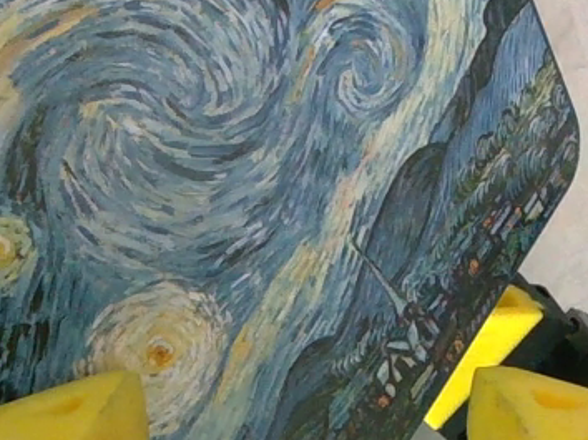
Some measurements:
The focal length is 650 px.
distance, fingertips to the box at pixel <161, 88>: 0.049 meters
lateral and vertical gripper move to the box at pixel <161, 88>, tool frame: 0.020 meters left / 0.041 meters up
